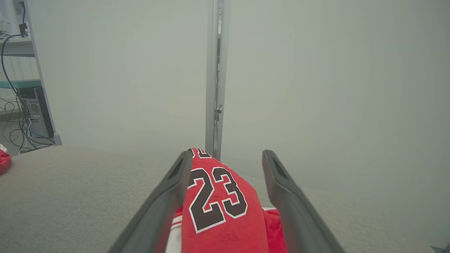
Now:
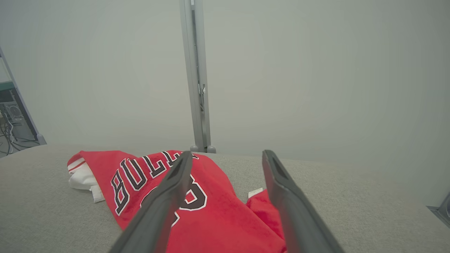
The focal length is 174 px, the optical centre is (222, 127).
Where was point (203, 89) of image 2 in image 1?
[219, 108]
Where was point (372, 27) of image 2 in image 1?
[385, 66]
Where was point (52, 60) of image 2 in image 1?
[81, 66]
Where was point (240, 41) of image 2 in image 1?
[258, 68]
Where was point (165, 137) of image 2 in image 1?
[176, 149]
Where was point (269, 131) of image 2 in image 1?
[278, 154]
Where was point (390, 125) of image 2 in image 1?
[400, 161]
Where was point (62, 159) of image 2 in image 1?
[82, 161]
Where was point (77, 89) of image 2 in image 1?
[100, 95]
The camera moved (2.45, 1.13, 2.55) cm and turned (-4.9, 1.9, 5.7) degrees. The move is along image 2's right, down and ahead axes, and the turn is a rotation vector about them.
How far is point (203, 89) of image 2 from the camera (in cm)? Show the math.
Match in image 1: (219, 108)
Lens distortion: small
Corrected for the turn = (219, 108) rotated by (4.9, -1.9, -5.7) degrees = (211, 93)
Parallax in x = 211 − 203 = 8 px, too small to triangulate
Depth by eye ≈ 66.2 cm
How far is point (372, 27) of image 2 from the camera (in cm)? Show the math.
Match in image 1: (385, 66)
Lens distortion: too large to triangulate
Depth by eye ≈ 46.8 cm
